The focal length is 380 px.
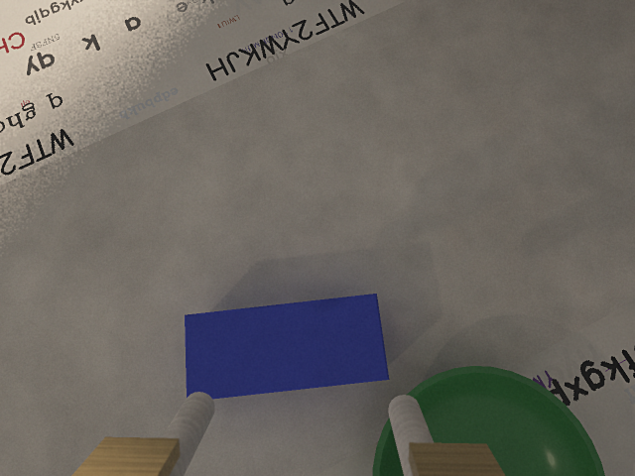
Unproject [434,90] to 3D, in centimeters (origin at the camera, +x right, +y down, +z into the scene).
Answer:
(7.3, -9.3, 24.1)

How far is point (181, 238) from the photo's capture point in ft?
0.736

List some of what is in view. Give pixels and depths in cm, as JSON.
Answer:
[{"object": "block", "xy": [285, 347], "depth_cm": 17.7}]

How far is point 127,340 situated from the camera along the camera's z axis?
211mm

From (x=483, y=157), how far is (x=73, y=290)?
25.2cm

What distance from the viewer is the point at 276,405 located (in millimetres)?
201

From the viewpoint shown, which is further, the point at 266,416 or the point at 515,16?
the point at 515,16

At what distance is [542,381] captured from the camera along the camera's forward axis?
20.0 cm

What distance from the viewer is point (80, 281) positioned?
0.220 meters

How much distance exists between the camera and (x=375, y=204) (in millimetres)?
225

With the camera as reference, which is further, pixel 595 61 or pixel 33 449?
pixel 595 61

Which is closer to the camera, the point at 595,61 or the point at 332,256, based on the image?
the point at 332,256

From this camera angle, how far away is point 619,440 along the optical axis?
19.2cm

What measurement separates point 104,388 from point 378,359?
0.148 metres

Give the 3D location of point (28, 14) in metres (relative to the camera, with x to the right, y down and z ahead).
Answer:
(-0.203, -0.157, 0.269)

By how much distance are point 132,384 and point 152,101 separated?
173mm

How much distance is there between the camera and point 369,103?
24.1 centimetres

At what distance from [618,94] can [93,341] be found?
0.343 m
